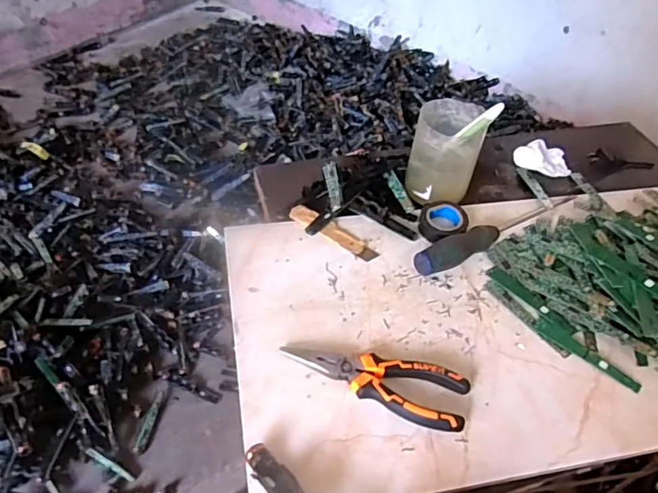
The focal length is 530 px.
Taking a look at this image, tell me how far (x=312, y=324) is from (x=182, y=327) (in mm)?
538

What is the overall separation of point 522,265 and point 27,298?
783 mm

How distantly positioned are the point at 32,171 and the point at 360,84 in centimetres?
82.3

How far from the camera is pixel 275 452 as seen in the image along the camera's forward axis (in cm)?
39.5

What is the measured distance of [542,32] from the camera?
48.53 inches

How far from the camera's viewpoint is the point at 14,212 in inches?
42.01

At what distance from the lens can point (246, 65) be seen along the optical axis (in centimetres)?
145.6

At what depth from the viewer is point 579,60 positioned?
1.22m

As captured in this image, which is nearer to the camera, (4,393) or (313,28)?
(4,393)

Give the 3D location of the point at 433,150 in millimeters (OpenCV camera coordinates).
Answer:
(110, -100, 551)

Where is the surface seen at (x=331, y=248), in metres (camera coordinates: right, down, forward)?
(0.002, 0.002, 0.538)

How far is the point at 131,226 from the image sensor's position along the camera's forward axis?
1.07 meters

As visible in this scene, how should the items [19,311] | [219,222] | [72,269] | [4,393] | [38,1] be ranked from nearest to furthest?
[4,393], [19,311], [72,269], [219,222], [38,1]

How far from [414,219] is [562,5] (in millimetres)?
900

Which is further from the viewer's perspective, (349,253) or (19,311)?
(19,311)

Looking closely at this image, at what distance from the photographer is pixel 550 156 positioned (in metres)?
0.67

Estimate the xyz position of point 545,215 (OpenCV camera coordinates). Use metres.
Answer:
(0.245, -0.036, 0.593)

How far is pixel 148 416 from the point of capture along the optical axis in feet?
2.74

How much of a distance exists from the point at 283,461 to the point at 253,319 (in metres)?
0.13

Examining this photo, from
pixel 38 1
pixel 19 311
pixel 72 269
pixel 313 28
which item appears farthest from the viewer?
pixel 313 28

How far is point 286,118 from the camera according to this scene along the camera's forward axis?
1.36 metres

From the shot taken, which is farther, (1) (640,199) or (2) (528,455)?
(1) (640,199)

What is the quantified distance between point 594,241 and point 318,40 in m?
1.15
